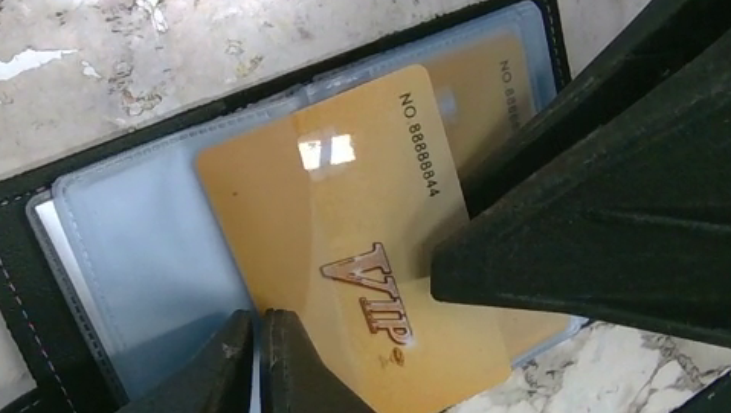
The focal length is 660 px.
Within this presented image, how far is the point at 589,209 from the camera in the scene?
5.29 inches

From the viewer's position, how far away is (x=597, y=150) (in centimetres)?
13.0

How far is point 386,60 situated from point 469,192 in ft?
0.122

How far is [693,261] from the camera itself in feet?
0.450

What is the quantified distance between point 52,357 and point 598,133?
0.375 feet

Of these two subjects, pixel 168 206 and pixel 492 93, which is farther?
pixel 492 93

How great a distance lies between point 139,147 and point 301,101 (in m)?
0.036

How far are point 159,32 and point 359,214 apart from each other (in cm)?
5.8

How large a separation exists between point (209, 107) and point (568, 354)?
0.147 meters

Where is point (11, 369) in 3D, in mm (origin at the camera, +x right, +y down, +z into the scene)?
(-71, 33, 124)

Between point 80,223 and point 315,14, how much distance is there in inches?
2.82

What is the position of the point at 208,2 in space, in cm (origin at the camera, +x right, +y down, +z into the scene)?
(-3.4, -4.4, 14.0)

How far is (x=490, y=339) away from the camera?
0.551 ft

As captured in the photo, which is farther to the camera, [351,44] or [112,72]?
[351,44]

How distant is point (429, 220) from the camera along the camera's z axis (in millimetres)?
156

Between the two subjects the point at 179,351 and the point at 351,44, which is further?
the point at 351,44

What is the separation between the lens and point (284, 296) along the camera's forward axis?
14.9 centimetres

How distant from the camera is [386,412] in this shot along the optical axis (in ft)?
0.540

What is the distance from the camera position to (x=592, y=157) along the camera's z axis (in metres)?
0.129

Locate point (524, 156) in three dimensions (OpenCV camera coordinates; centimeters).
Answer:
(3.6, -1.1, 15.6)

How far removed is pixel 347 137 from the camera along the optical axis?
145 millimetres
